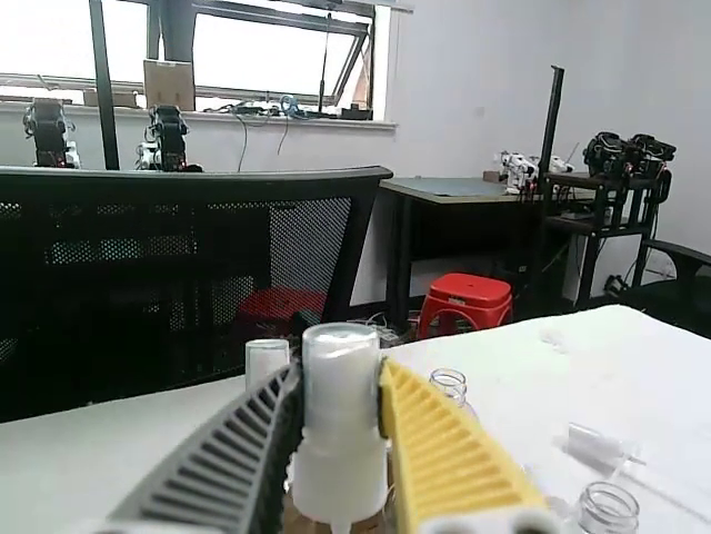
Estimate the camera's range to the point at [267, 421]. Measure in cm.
About 10.1 centimetres.
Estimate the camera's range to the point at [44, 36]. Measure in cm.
About 189.7 centimetres.
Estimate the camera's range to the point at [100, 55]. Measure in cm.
About 149.1 centimetres.
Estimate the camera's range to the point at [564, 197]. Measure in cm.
About 237.8 centimetres.
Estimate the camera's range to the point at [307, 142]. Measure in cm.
About 243.9 centimetres.
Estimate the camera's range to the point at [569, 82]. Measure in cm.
About 298.9 centimetres.
